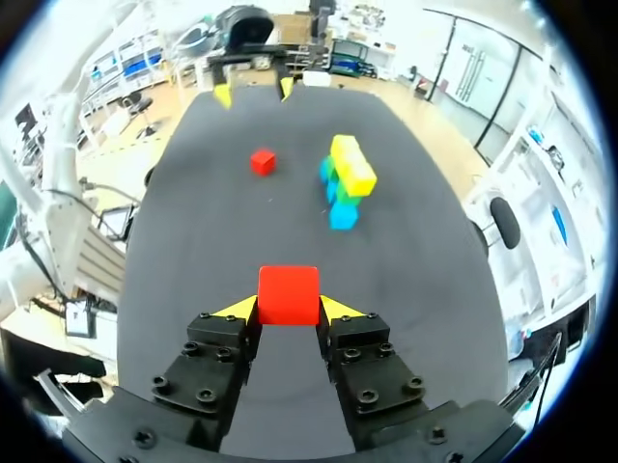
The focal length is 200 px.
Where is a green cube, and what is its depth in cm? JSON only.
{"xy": [344, 198], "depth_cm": 27.4}
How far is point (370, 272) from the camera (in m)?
0.267
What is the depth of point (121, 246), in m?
0.624
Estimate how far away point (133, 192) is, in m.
1.228
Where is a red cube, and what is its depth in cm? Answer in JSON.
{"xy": [263, 159], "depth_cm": 33.1}
